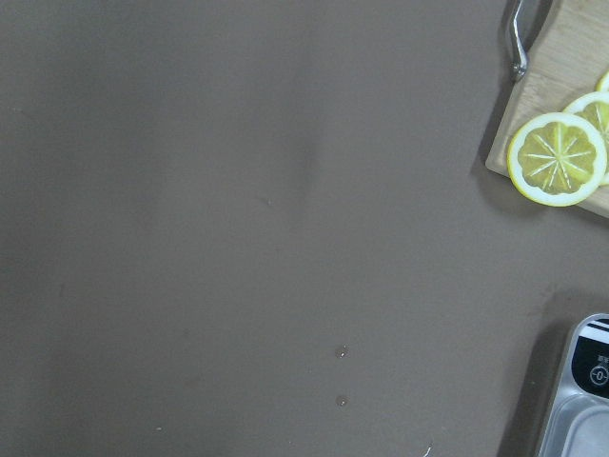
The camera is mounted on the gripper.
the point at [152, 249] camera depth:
11.3in
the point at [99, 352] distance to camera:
11.3in
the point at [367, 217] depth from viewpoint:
11.5in
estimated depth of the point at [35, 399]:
11.2in
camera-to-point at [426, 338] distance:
11.6in
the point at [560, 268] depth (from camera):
11.7in
